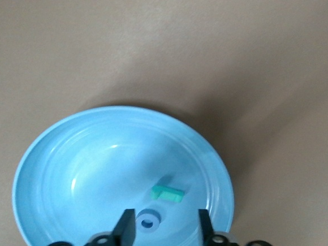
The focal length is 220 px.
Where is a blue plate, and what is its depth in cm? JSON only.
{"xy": [65, 146], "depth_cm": 19.2}
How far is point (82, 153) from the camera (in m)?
0.20
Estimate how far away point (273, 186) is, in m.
0.22
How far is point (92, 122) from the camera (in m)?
0.18
